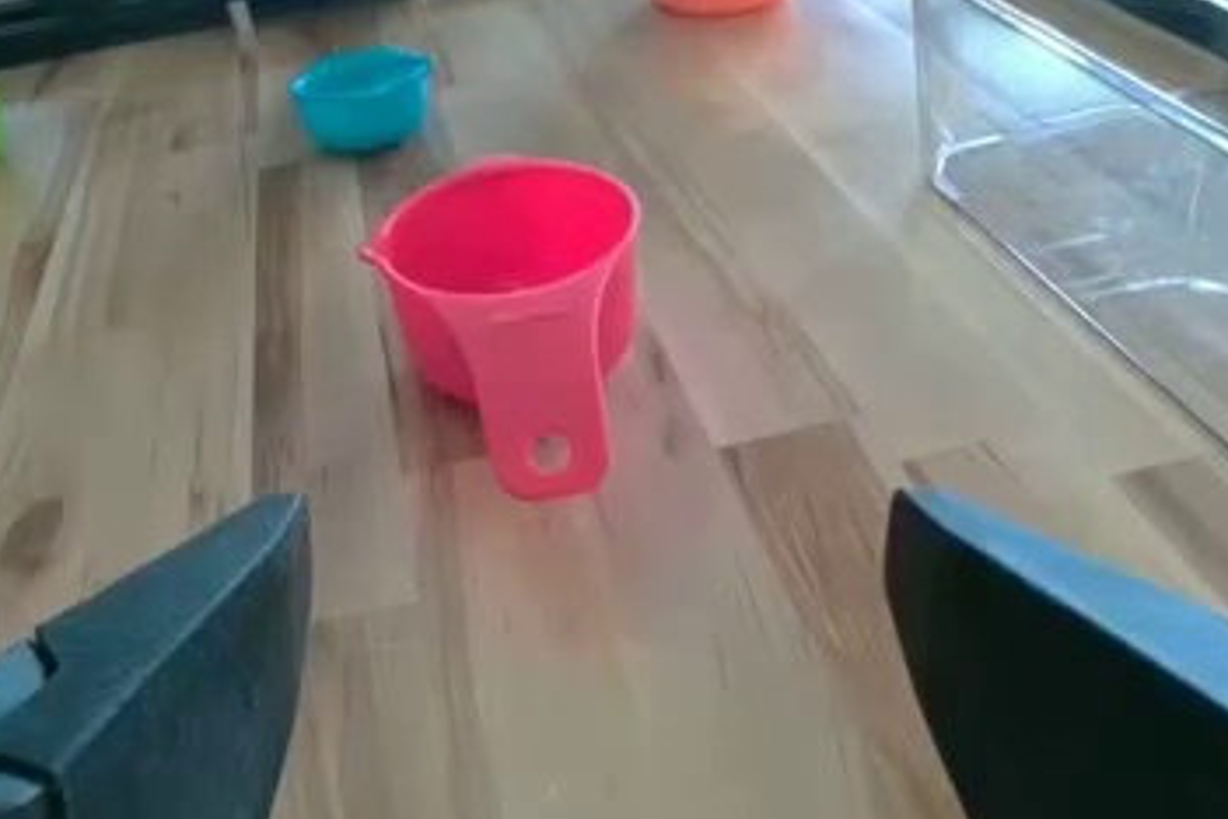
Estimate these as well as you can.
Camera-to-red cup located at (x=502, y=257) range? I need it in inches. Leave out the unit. 14.9
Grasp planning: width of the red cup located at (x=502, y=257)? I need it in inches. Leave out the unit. 2.9
